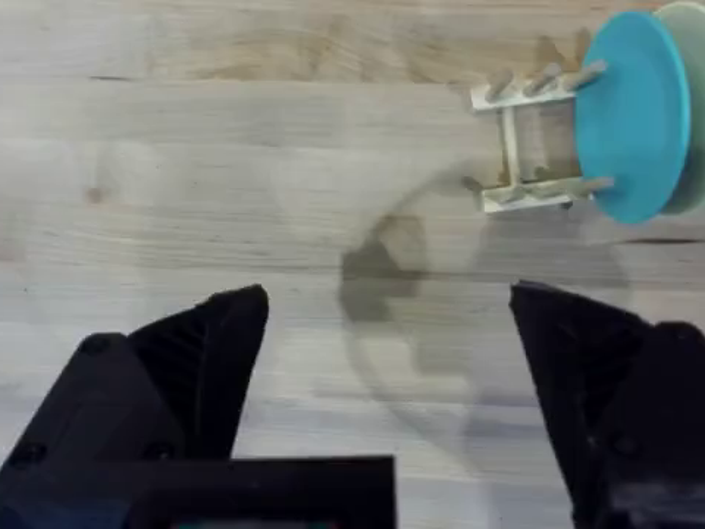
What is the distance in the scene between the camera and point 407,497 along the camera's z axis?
39.3cm

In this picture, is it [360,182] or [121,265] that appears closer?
[360,182]

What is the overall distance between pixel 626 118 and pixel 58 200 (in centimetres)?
39.0

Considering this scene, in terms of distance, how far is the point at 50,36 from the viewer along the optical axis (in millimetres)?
400

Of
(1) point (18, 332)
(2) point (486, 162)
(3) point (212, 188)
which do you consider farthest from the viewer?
(1) point (18, 332)

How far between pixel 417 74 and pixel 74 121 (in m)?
0.252

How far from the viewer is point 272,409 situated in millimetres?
401

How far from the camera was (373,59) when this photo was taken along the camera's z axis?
370mm

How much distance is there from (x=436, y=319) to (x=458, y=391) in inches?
2.14

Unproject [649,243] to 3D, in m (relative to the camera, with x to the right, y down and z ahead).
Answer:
(0.204, -0.015, 0.356)

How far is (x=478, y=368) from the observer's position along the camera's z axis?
1.242 feet

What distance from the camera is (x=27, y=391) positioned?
0.425 meters

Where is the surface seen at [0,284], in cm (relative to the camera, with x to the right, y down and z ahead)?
(-26.4, 1.5, 42.1)

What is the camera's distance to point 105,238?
1.336 ft

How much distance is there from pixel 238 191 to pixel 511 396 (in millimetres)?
244

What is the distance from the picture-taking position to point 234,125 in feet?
1.271

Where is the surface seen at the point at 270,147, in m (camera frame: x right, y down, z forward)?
(-0.058, -0.083, 0.385)

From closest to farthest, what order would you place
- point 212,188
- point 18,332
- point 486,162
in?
point 486,162 → point 212,188 → point 18,332

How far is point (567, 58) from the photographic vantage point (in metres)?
0.353

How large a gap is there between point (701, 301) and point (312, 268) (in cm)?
27.1

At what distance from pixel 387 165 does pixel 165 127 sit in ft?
0.533

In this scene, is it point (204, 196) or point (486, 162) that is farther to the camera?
point (204, 196)
